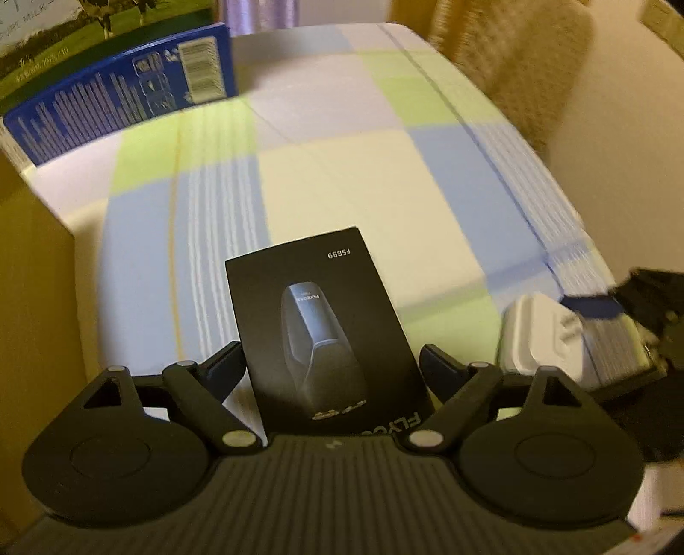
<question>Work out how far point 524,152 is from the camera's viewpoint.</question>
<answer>29.1 cm, roughly.</answer>
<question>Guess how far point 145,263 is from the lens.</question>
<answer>Roughly 20.9 cm.</answer>
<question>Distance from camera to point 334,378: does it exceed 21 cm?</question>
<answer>no</answer>
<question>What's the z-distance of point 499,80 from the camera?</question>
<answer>About 48.0 cm from the camera.</answer>
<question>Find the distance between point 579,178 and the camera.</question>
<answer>Somewhere near 61.2 cm.</answer>
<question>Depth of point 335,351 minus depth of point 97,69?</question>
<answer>I'd say -6.2 cm.</answer>
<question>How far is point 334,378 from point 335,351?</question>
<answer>Straight line: 1.2 cm.</answer>
